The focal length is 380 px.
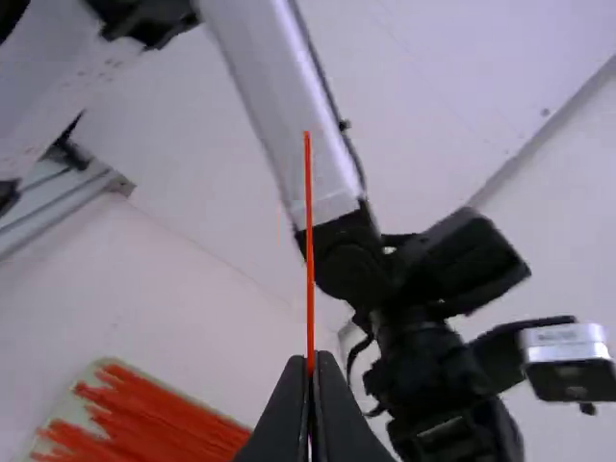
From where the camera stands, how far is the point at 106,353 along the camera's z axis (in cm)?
49.8

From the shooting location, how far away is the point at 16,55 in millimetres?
258

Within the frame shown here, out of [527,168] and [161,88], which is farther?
[527,168]

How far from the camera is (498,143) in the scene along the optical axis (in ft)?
2.69

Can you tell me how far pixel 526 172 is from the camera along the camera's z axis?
31.75 inches

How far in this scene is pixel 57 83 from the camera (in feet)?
0.86

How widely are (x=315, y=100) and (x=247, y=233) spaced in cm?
64.3

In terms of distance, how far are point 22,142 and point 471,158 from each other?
80.1 cm

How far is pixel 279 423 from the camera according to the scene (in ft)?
0.20

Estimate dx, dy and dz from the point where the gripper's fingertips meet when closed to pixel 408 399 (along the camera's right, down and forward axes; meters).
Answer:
(0.057, 0.061, 0.124)

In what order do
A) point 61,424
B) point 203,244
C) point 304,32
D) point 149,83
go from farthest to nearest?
point 203,244
point 149,83
point 61,424
point 304,32

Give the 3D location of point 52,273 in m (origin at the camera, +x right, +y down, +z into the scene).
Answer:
(-0.369, 0.055, 0.538)

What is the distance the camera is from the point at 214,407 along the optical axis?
550 mm

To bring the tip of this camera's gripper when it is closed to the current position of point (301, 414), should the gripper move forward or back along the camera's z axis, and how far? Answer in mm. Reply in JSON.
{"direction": "back", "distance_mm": 30}

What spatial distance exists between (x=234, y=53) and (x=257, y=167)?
22.46 inches

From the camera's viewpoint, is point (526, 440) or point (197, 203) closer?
point (526, 440)

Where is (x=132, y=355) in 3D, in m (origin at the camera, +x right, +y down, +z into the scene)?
(-0.247, 0.168, 0.525)

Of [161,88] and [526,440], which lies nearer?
[526,440]

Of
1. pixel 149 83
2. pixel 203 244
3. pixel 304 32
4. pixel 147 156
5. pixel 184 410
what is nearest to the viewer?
pixel 304 32

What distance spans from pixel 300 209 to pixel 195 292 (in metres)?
0.53

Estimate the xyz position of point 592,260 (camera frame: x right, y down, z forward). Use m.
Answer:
(0.448, 0.039, 0.591)

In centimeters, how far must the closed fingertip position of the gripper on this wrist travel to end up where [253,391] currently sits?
59.0

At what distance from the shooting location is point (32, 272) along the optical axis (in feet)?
1.69

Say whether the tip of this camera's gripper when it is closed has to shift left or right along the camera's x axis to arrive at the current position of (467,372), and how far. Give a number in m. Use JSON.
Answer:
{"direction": "right", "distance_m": 0.085}

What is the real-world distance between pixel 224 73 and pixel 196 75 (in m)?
0.05

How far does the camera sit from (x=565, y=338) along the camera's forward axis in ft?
0.67

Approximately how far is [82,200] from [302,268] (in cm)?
48.5
